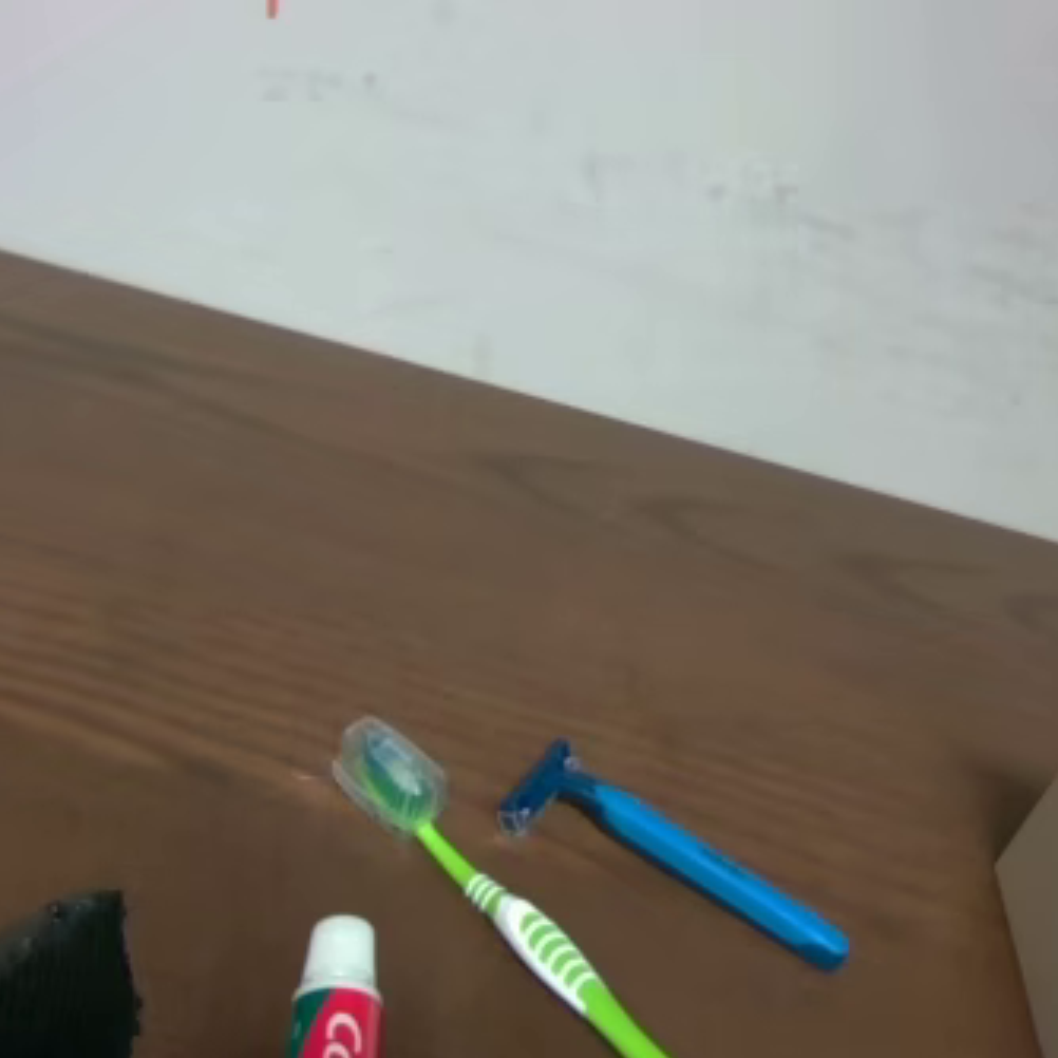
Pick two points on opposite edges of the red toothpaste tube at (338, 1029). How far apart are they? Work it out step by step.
True size ≈ 2.0 cm
Endpoints: (291, 1025), (380, 1034)
Apparent size = sqrt((380 - 291)^2 + (1034 - 1025)^2) = 89 px
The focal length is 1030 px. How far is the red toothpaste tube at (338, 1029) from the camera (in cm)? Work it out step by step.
Depth = focal length * true size / apparent size = 1030 * 2.0 / 89 = 23.1 cm
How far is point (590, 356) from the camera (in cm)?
60.3
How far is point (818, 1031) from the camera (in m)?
0.297
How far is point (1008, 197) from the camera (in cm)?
54.2
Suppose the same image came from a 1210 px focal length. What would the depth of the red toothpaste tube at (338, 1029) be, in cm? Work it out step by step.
Depth = focal length * true size / apparent size = 1210 * 2.0 / 89 = 27.2 cm
